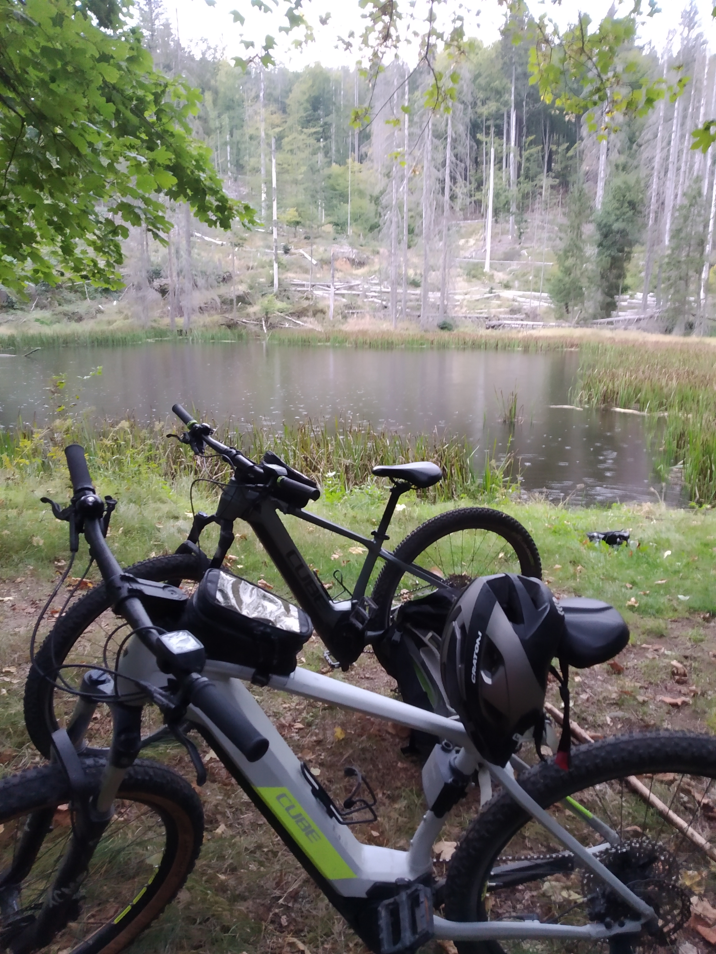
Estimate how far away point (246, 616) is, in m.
1.096
